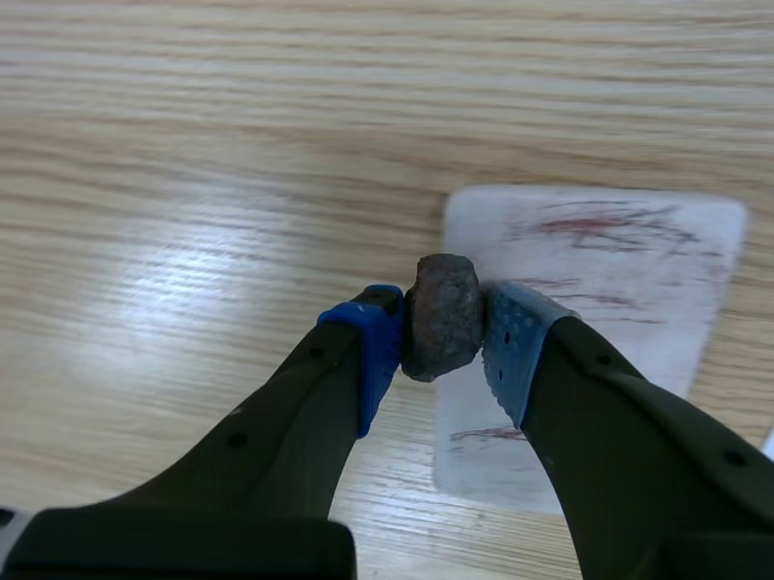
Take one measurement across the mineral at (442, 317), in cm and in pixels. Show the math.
Physical size ≈ 2.0 cm
Opposite edges: (406, 316), (483, 320)
Size in the image = √((483 − 406)² + (320 − 316)²) = 77 px
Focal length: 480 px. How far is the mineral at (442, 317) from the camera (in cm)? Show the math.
Distance = focal length × physical size ÷ size in the image = 480 × 2.0 ÷ 77 = 12.5 cm
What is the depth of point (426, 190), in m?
0.119
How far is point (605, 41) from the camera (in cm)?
9.6
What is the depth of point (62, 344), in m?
0.177
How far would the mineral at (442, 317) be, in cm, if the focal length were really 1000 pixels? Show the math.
Distance = focal length × physical size ÷ size in the image = 1000 × 2.0 ÷ 77 = 26.0 cm
